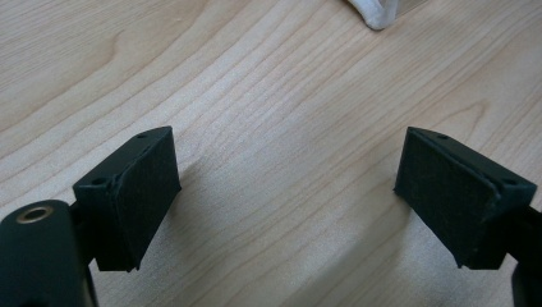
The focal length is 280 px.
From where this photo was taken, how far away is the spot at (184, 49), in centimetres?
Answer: 13.2
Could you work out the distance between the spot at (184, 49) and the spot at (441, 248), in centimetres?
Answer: 13.7
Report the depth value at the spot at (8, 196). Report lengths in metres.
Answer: 0.105
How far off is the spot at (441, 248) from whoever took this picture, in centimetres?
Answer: 9.9
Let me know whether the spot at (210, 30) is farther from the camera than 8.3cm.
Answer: Yes
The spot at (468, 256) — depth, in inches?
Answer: 2.8
